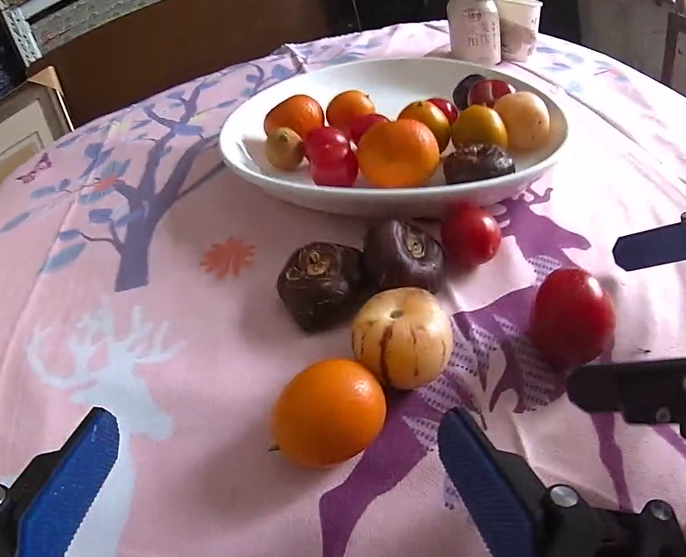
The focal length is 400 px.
### distance from camera to pixel x=107, y=177?
A) 8.0 cm
B) 16.4 cm
C) 68.7 cm
D) 33.5 cm
D) 33.5 cm

### In this picture, how far from the camera is the tan streaked fruit near x=401, y=339?
A) 13.6 cm
B) 25.6 cm
C) 3.9 cm
D) 7.2 cm
A) 13.6 cm

### Measure how far the drink can near x=474, y=27 and the tan streaked fruit near x=401, y=339 are from each other.
A) 42.9 cm
B) 21.2 cm
A) 42.9 cm

